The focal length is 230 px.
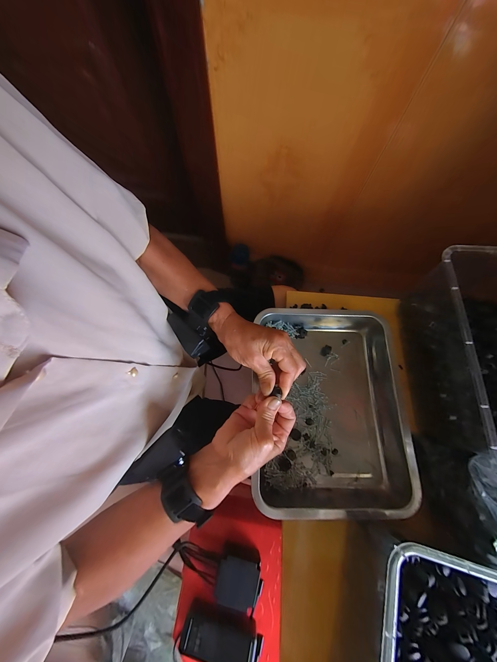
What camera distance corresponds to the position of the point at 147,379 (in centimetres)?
29.1

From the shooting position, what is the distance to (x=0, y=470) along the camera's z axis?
155 mm

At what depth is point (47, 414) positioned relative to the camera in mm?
177

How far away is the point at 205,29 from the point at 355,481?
786 millimetres

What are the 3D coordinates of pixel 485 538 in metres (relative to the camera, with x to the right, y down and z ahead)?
(0.293, 0.257, 0.280)

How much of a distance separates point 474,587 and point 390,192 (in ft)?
2.631

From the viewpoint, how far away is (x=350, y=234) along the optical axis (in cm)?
82.0

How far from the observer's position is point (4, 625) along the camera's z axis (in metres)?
0.169

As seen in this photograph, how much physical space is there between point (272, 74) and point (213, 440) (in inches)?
24.47

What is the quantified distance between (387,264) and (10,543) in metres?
1.109

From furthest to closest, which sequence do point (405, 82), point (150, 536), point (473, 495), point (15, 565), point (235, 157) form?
point (235, 157) → point (405, 82) → point (473, 495) → point (150, 536) → point (15, 565)

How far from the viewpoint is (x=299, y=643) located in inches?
12.93

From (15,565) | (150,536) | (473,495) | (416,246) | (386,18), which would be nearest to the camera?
(15,565)

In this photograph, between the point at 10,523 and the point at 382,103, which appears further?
the point at 382,103

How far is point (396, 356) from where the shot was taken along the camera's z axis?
0.434 metres

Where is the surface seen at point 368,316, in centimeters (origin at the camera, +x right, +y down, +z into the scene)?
(21.6, -2.6, 40.8)

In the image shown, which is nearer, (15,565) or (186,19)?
(15,565)

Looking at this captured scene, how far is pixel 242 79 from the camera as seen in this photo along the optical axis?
429mm

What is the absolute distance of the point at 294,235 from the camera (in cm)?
81.2

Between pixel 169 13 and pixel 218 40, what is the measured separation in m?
0.082

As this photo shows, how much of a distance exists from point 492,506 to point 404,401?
0.157 m

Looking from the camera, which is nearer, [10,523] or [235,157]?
[10,523]

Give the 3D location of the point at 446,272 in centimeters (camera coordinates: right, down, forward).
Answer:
(29.3, -8.6, 33.6)
